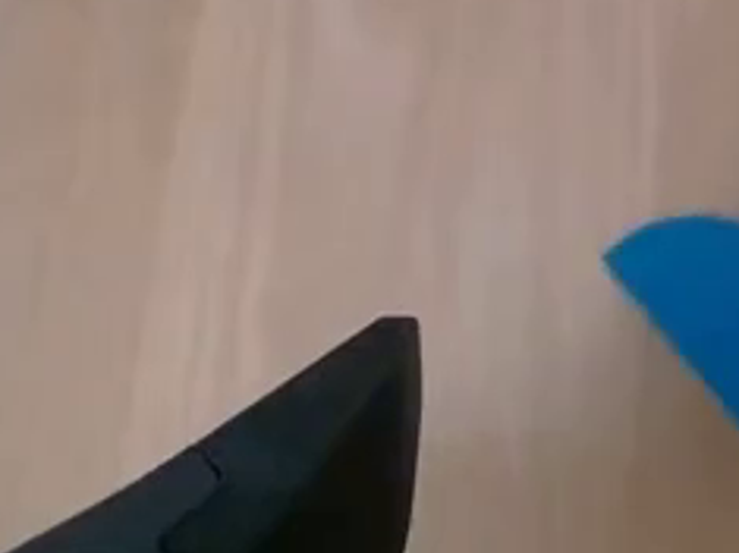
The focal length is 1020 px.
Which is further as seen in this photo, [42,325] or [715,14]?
[42,325]

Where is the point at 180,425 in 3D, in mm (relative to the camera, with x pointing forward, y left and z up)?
(198, 34, -27)

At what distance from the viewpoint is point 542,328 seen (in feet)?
0.596

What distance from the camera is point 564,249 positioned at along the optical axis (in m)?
0.182

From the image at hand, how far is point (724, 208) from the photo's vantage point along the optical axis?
175mm

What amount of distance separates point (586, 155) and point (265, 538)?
0.426 ft

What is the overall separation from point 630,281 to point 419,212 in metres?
0.051

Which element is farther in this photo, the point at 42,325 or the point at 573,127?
the point at 42,325

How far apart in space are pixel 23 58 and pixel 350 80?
2.70 inches

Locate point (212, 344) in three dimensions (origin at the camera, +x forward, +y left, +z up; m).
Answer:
(0.198, 0.028, -0.012)

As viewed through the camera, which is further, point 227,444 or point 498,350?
point 498,350

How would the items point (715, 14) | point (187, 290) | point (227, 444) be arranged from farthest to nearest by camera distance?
point (187, 290) > point (715, 14) > point (227, 444)

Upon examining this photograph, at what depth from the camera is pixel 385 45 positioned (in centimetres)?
19.5

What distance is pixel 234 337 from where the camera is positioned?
19.7cm

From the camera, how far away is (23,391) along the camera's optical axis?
20.7cm

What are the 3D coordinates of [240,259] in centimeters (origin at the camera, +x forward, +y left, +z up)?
(19.8, 2.3, 0.4)

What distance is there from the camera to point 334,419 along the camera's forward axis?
8.3 cm

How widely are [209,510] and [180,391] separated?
13.1 cm

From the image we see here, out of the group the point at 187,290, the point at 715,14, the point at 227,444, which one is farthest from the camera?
the point at 187,290

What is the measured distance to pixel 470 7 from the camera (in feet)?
0.628

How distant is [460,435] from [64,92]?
104mm

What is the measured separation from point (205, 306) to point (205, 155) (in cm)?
2.9

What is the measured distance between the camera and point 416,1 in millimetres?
194
